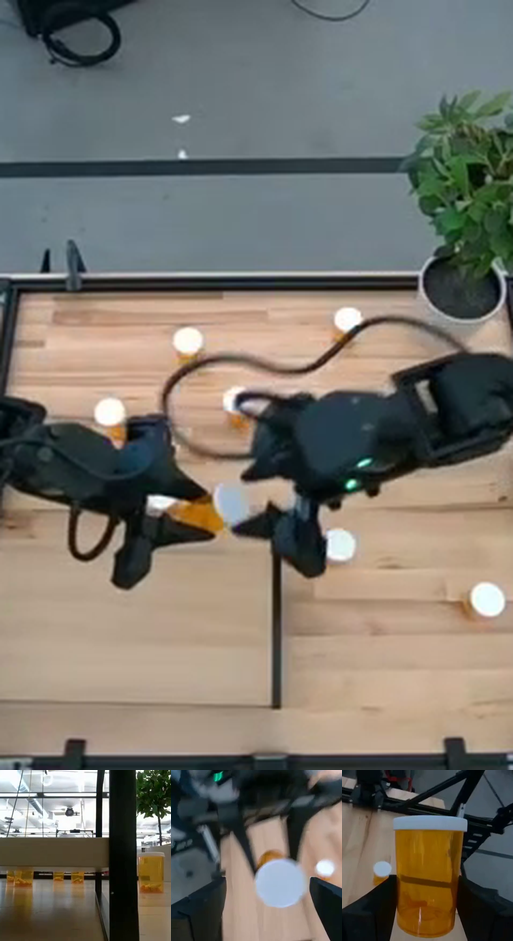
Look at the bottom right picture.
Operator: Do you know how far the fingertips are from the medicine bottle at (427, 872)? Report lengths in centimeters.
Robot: roughly 2.4 centimetres
